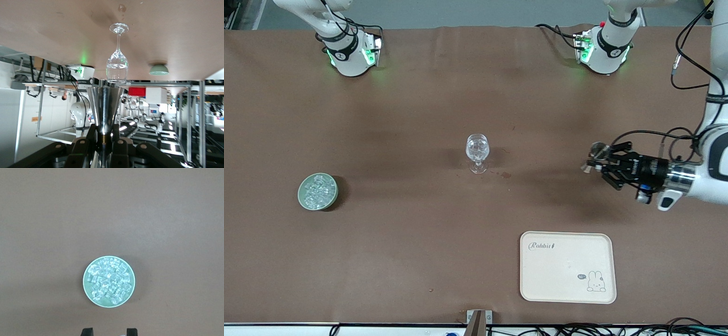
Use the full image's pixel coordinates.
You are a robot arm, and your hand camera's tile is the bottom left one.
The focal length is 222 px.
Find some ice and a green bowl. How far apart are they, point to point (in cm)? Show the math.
Ice: pixel (110, 281), depth ≈ 59.4 cm
Green bowl: pixel (86, 290), depth ≈ 57.8 cm
Difference across the image ≈ 6.4 cm
Depth difference = 59.4 - 57.8 = 1.6 cm
Distance = sqrt(difference across the image^2 + depth difference^2) = sqrt(6.4^2 + 1.6^2) = 6.6 cm
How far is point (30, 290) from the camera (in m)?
0.616
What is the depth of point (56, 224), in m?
0.609
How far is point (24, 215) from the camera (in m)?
0.606
